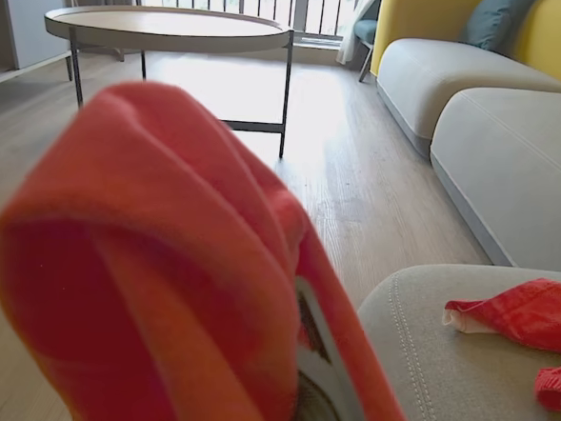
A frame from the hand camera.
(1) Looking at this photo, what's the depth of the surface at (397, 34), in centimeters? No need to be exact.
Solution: 273 cm
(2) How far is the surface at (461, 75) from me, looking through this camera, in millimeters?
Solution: 1740 mm
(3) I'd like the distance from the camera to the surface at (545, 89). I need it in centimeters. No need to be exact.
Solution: 166 cm
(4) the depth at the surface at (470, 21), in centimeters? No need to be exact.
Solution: 258 cm
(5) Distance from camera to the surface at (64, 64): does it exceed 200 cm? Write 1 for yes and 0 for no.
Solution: 1
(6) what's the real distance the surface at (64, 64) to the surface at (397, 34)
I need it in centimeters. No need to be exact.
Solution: 201 cm
